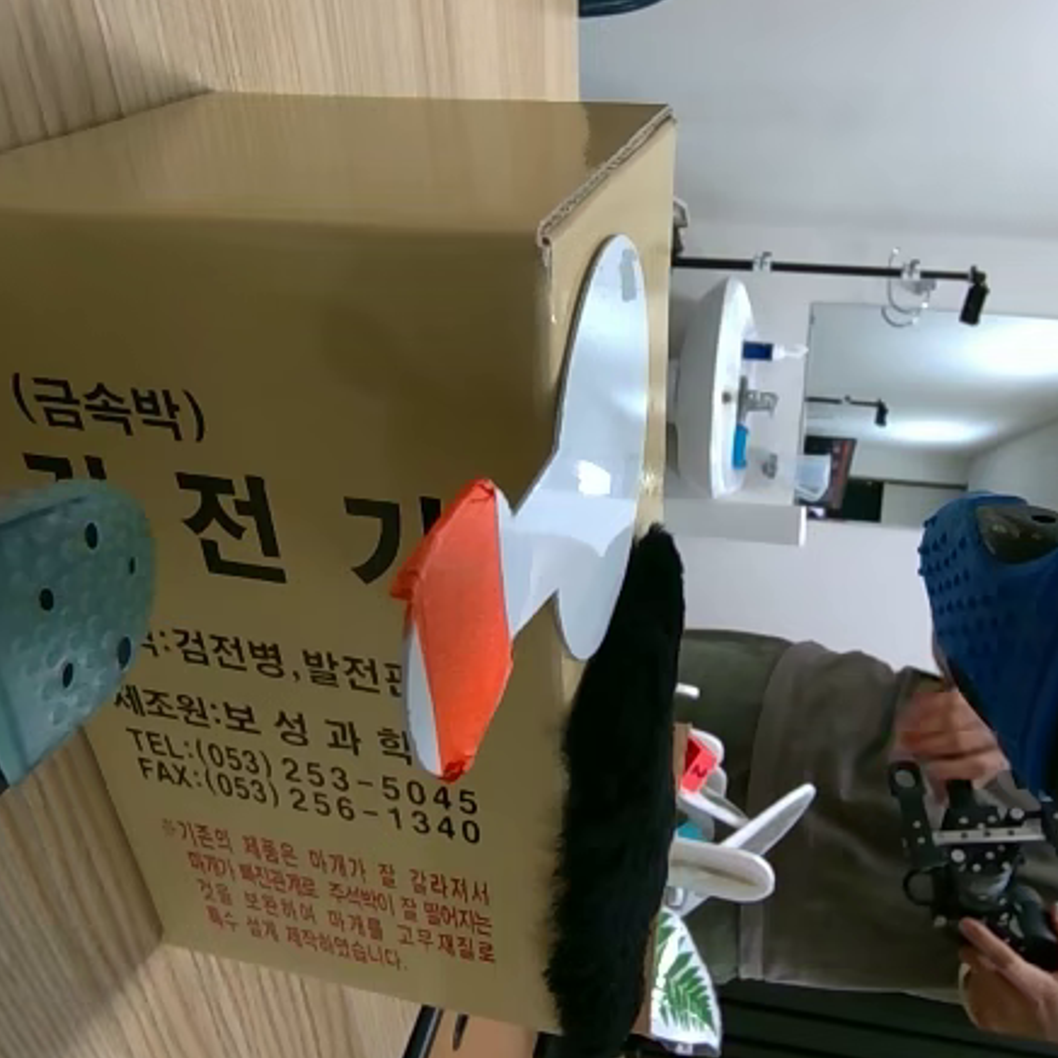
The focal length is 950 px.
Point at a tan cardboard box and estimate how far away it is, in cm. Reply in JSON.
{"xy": [279, 315], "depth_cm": 12.8}
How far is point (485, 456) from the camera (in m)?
0.132
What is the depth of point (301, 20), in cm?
24.3
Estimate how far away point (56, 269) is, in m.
0.132
